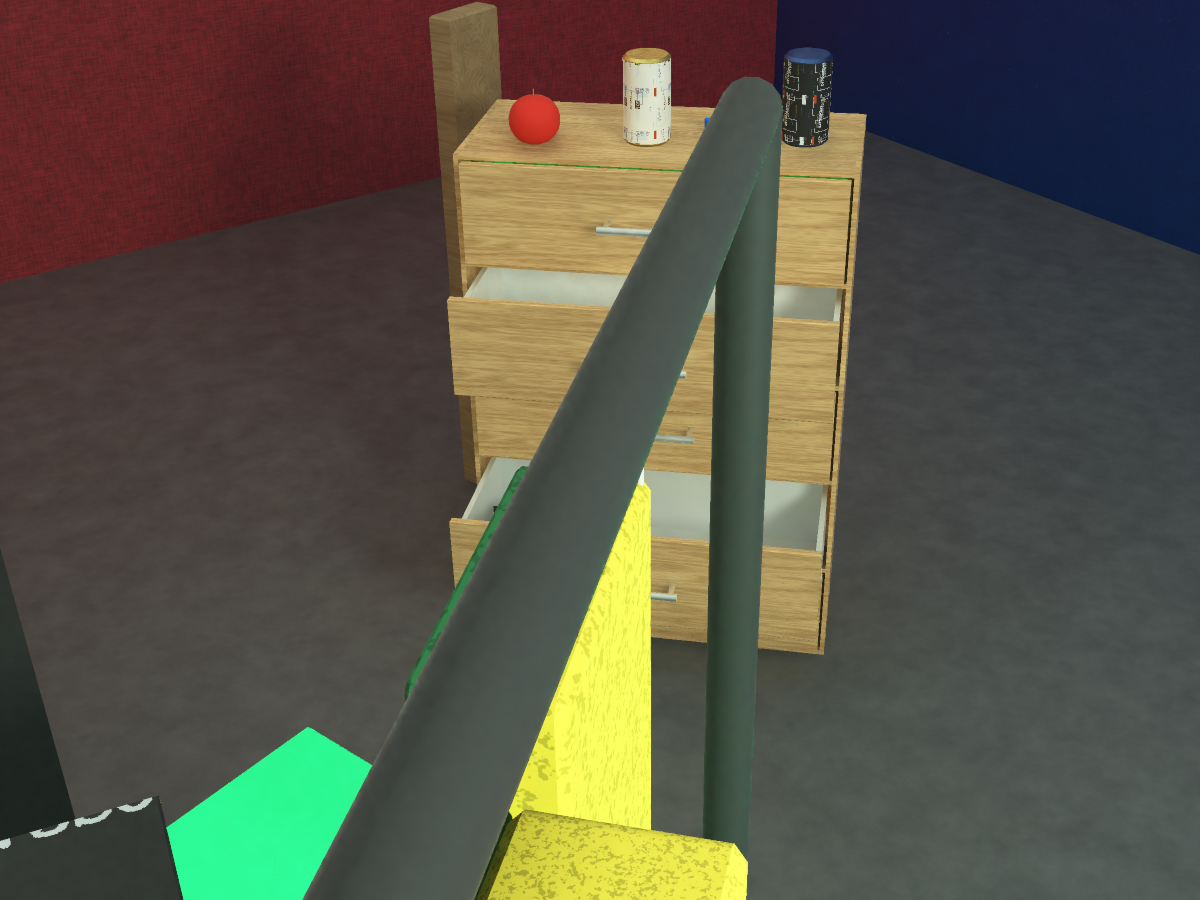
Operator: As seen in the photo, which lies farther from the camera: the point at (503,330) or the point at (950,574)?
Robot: point at (950,574)
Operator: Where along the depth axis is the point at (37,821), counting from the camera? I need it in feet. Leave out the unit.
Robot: 3.9
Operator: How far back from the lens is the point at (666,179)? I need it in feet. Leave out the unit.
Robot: 6.4
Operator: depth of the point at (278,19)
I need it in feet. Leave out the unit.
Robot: 12.4
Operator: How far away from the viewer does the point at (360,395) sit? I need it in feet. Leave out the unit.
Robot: 10.2
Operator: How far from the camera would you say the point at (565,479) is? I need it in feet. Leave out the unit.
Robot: 0.7
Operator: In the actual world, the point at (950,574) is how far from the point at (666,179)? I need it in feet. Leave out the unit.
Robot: 3.1
